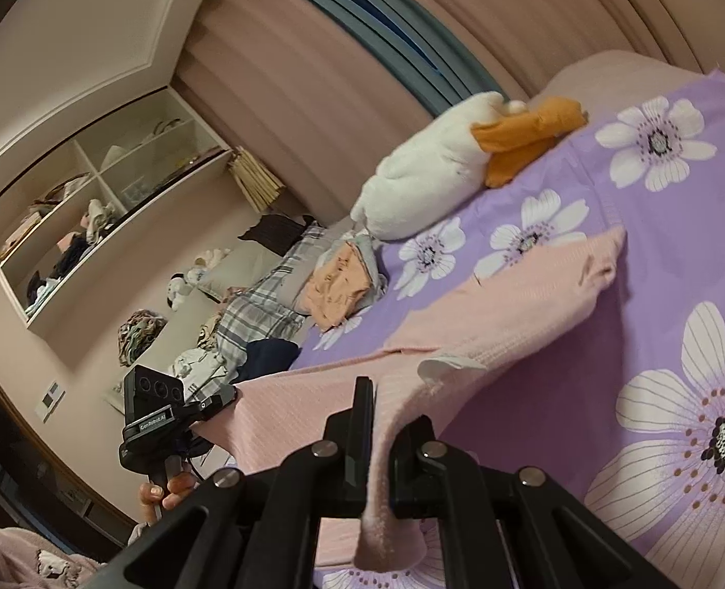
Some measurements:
Tell me the distance from the viewpoint to the spot at pixel (170, 242). about 66.1 in
Looking at this photo, is the spot at pixel (215, 300) or the spot at pixel (308, 470) farther from where the picture was taken? the spot at pixel (215, 300)
The spot at pixel (534, 447) closer than the spot at pixel (353, 248)? Write 1 for yes and 0 for no. 1
What's the range from the camera to the spot at pixel (267, 248)? about 68.5 in
Compute the depth of the spot at pixel (491, 70) in camera coordinates. about 38.6 in
Determine the distance from the spot at pixel (215, 300) to the spot at pixel (308, 470). about 67.0 in
